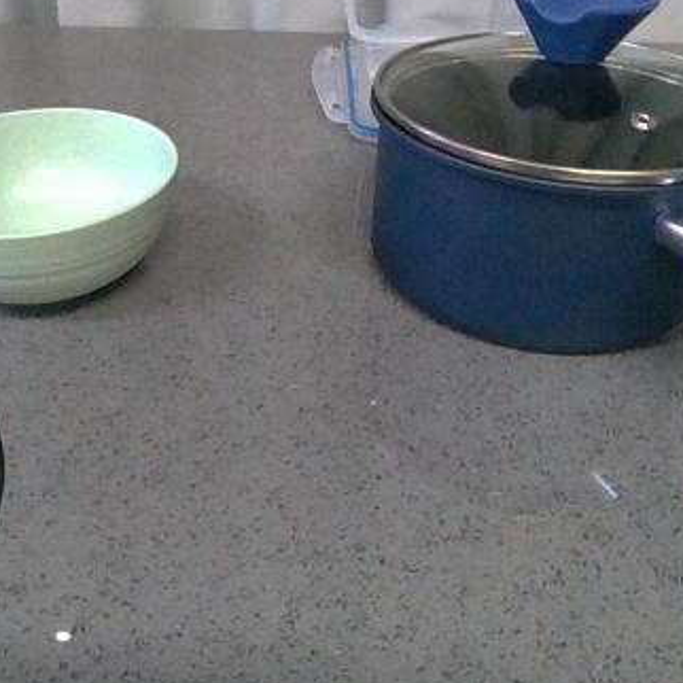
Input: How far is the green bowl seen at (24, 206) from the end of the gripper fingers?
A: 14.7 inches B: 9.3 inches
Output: A: 14.7 inches
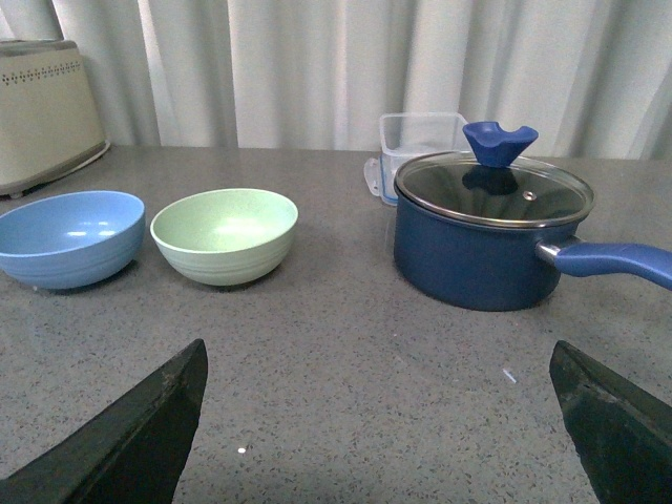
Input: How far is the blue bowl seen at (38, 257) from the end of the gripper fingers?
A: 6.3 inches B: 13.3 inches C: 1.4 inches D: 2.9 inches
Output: B: 13.3 inches
